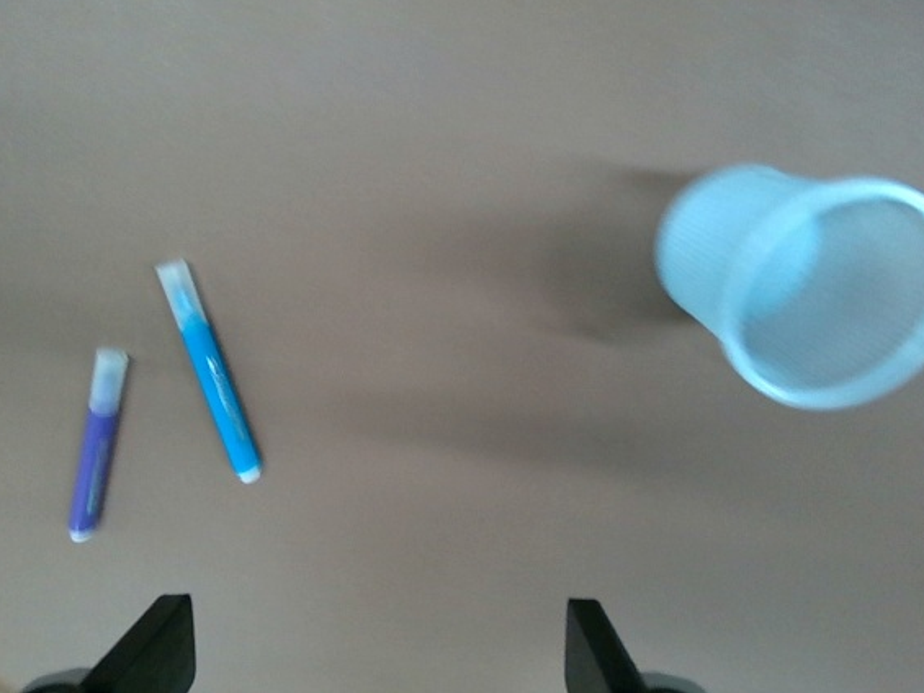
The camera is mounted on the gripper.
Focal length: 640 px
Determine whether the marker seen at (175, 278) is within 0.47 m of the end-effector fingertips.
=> yes
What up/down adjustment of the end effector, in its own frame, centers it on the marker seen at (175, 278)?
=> 9.5 cm up
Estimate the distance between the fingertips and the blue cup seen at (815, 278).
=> 28.3 cm
